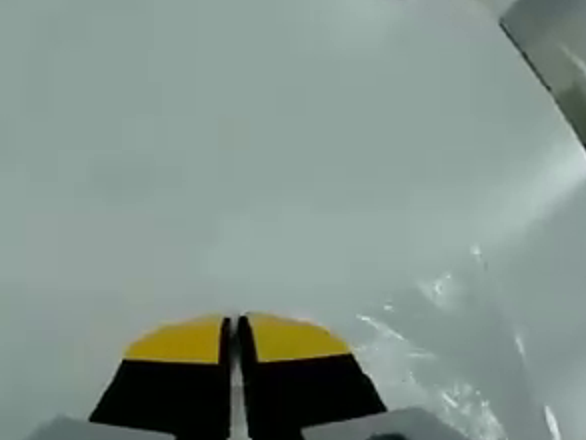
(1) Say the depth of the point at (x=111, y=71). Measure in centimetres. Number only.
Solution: 19.9
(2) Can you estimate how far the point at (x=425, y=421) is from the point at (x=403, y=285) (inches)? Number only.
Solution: 7.1
